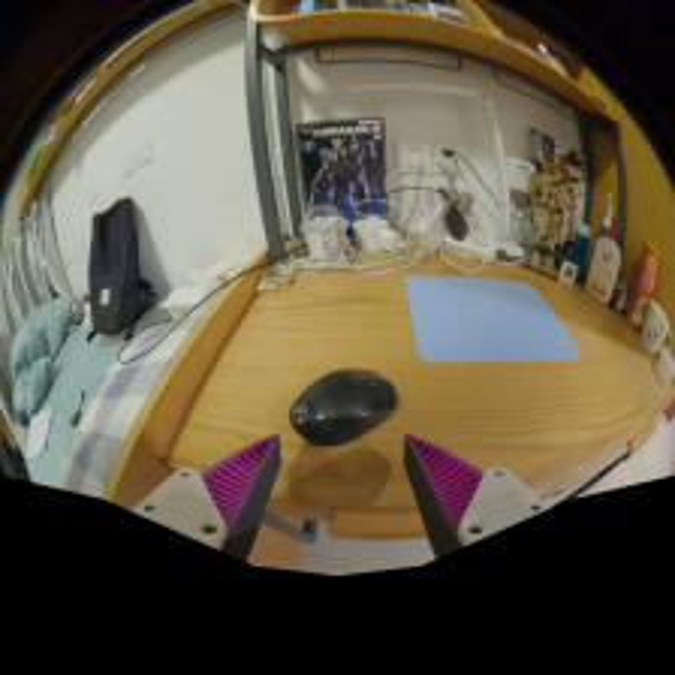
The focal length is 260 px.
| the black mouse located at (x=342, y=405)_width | 6.3 cm |
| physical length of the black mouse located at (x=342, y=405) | 9.2 cm |
